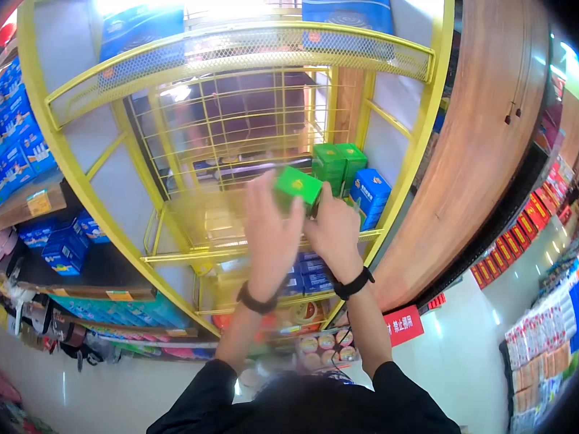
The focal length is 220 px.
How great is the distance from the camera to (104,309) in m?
0.544

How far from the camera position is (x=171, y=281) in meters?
0.488

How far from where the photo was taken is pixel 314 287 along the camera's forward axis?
0.612 m

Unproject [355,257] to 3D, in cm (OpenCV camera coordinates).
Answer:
(10.6, 6.5, 34.3)

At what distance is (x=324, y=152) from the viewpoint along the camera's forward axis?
437 mm

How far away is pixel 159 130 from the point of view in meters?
0.482

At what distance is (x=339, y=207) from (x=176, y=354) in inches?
52.61

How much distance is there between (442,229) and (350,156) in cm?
35.5

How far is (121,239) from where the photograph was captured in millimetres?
299

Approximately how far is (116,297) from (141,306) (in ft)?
0.414

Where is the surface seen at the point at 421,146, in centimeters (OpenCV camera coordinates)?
(19.1, -9.9, 26.5)

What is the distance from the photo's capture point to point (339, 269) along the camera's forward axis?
0.332 meters

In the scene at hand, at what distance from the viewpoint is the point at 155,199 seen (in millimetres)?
435

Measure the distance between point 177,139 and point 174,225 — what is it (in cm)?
24.2

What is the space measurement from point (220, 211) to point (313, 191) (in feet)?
2.097

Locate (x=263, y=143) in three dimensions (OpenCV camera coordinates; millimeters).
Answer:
(-69, -202, 586)

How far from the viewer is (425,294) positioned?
960 mm
